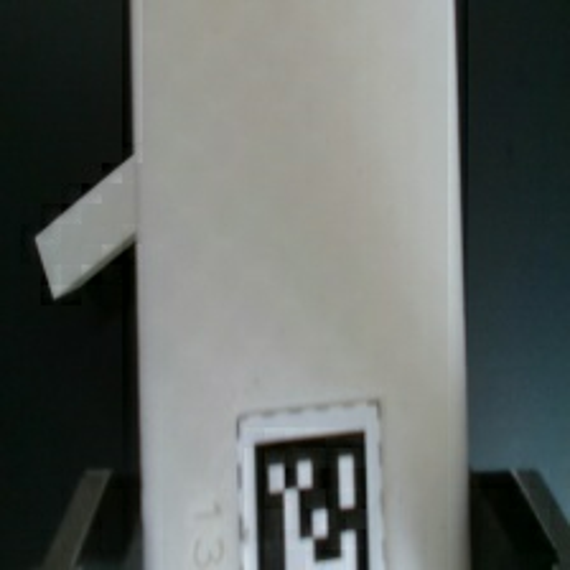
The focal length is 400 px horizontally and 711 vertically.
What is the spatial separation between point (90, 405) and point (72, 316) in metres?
0.03

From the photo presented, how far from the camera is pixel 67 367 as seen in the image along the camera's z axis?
24.4 cm

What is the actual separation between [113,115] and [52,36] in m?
0.04

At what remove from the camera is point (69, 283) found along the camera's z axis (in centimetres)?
21.0

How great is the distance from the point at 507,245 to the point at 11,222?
29.5cm

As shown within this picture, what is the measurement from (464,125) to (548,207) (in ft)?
0.19

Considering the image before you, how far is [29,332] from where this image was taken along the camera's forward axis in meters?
0.24

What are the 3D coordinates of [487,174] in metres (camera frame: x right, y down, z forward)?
(0.117, -0.035, 0.239)

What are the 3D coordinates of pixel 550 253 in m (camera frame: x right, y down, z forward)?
(0.158, -0.009, 0.243)

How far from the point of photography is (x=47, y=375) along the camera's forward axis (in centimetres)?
24.4

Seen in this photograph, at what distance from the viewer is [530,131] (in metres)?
0.24

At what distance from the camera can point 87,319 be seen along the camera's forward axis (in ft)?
0.79

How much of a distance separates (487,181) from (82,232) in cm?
22.7

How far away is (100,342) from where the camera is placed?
0.24 m

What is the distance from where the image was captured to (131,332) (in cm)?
24.4

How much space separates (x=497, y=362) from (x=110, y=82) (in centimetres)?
24.8

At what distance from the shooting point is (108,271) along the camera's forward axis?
0.787 ft

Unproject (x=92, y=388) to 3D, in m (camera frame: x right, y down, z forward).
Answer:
(-0.119, 0.037, 0.245)
